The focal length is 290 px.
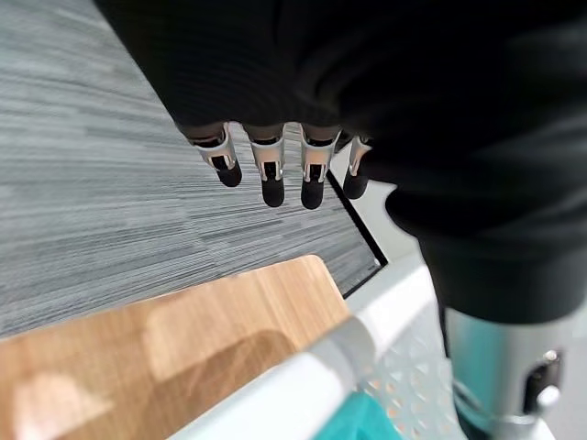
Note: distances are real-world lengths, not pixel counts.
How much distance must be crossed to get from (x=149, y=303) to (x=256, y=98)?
19.6 centimetres

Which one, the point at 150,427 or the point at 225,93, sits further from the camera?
the point at 150,427

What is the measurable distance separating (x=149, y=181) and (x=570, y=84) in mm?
926

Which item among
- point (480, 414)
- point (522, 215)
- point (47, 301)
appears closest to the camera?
point (522, 215)

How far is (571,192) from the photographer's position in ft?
0.16

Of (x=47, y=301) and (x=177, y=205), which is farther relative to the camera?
(x=177, y=205)

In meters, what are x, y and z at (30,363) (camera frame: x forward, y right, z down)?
(0.162, -0.153, 0.072)

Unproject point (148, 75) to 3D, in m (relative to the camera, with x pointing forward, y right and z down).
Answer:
(0.066, -0.035, -0.037)

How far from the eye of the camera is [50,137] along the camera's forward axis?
0.73 meters

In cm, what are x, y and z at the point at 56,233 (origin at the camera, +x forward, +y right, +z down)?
(64.6, -54.7, -0.9)

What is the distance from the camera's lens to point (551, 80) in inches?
1.69

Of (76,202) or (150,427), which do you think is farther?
(76,202)

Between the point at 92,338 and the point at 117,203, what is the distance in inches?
26.86

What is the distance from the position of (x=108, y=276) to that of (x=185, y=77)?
0.76m

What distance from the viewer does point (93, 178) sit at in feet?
2.45

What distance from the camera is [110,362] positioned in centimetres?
18.4

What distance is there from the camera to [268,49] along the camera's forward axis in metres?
0.06

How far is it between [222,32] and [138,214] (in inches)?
32.93

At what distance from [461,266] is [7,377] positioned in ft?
0.74

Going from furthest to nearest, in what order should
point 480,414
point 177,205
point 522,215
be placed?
point 177,205
point 480,414
point 522,215

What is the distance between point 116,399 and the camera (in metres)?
0.18

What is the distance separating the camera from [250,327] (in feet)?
0.84

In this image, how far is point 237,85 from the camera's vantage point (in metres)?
0.07
